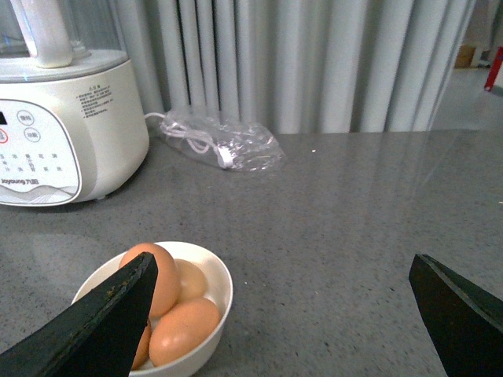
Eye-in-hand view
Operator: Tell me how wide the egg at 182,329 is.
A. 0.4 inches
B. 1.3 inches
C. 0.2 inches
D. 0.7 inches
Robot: B
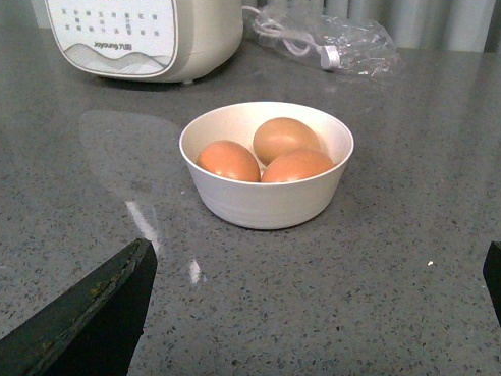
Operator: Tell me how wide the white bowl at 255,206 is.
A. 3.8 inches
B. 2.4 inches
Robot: A
